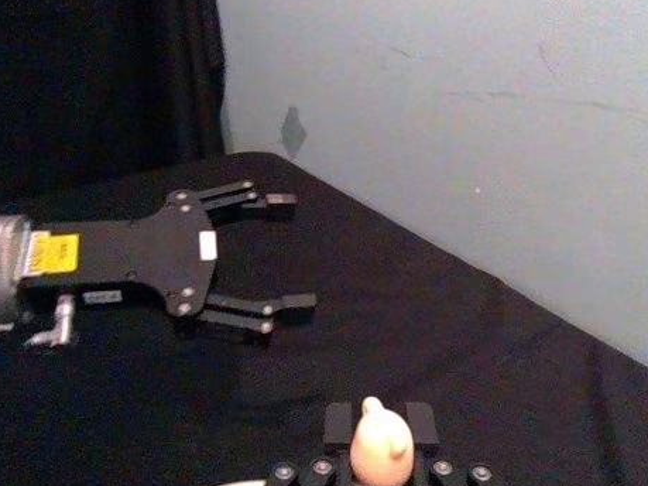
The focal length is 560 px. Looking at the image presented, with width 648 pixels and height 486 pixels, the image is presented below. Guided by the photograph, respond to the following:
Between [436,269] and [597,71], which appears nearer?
[597,71]

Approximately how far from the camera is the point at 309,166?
75.1 centimetres

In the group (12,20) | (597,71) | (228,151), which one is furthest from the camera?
(228,151)

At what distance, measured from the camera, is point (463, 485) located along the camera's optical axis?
0.127 metres

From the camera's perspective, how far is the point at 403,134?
0.576m

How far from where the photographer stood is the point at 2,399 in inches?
15.30

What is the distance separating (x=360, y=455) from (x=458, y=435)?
0.238m

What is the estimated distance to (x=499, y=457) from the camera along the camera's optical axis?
1.100ft

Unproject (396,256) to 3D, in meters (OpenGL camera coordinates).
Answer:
(0.072, -0.013, -0.554)

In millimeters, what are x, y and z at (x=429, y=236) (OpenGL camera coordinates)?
(112, 7, -584)

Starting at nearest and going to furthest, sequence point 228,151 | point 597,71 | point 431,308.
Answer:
point 597,71 → point 431,308 → point 228,151

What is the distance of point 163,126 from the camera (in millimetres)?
904

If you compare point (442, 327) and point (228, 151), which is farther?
point (228, 151)

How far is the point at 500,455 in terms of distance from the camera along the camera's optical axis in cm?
33.6

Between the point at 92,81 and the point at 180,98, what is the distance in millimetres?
125

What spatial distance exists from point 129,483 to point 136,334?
14.8 centimetres

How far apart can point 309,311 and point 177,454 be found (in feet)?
0.438

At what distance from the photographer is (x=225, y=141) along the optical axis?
38.16 inches

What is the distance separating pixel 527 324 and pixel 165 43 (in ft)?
2.175

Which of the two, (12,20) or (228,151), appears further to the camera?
(228,151)

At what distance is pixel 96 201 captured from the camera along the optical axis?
0.687 meters

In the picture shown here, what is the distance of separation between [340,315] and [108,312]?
19.8 centimetres

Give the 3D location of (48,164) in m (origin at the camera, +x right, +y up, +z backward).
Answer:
(-0.408, 0.116, -0.842)
